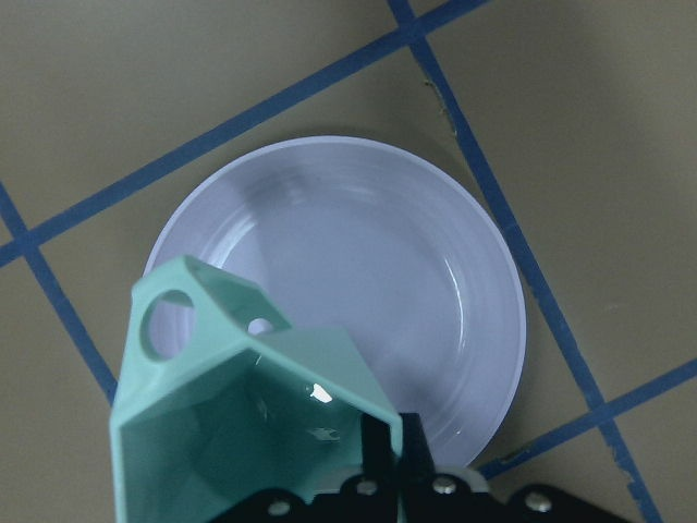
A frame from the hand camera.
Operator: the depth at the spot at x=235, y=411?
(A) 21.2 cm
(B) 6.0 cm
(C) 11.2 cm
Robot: (A) 21.2 cm
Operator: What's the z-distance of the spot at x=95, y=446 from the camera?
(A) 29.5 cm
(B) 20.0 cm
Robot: (A) 29.5 cm
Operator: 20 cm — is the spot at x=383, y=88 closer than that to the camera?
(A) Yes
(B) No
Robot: (B) No
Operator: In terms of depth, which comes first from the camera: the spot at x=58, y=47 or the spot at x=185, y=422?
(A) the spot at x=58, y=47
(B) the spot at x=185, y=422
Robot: (B) the spot at x=185, y=422
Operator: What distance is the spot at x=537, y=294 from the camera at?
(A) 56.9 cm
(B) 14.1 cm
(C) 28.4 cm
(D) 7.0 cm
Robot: (C) 28.4 cm
